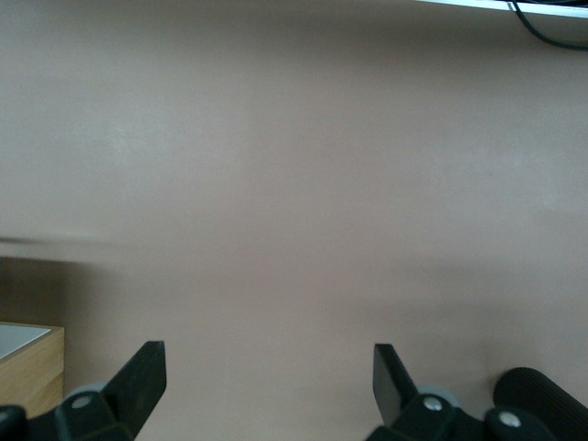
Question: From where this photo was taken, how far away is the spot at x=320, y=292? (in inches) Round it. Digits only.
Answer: 22

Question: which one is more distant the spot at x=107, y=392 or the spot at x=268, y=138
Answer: spot at x=268, y=138

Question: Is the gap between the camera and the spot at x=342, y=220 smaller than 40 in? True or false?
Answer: True.

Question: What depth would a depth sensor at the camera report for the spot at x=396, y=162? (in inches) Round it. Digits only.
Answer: 21

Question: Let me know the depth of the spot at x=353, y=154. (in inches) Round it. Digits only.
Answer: 21

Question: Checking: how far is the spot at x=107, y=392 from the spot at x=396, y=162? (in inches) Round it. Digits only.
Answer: 20

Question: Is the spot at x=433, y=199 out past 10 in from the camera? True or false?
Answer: True.

